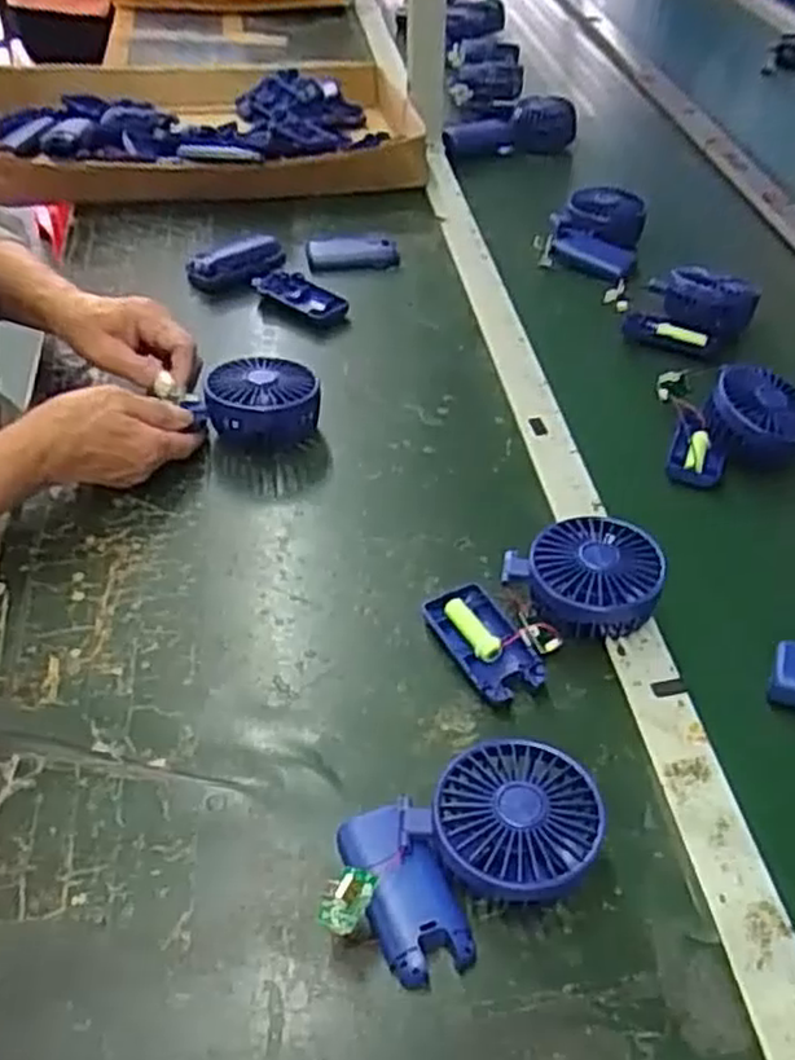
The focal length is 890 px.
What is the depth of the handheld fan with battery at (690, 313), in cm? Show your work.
Edge pixels: (623, 312), (756, 312)
Real size ≈ 12.9 cm
Size in the image = 756 - 623 = 133 px
Distance from the camera = focal length × real size / size in the image = 890 × 12.9 / 133 = 86.3 cm
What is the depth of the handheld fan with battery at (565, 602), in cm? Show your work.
Edge pixels: (455, 664), (653, 539)
Real size ≈ 15.5 cm
Size in the image = √((653 - 455)² + (664 - 539)²) = 234 px
Distance from the camera = focal length × real size / size in the image = 890 × 15.5 / 234 = 59.0 cm
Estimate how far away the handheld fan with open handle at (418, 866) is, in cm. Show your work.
Edge pixels: (365, 919), (594, 783)
Real size ≈ 13.8 cm
Size in the image = √((594 - 365)² + (919 - 783)²) = 266 px
Distance from the camera = focal length × real size / size in the image = 890 × 13.8 / 266 = 46.2 cm
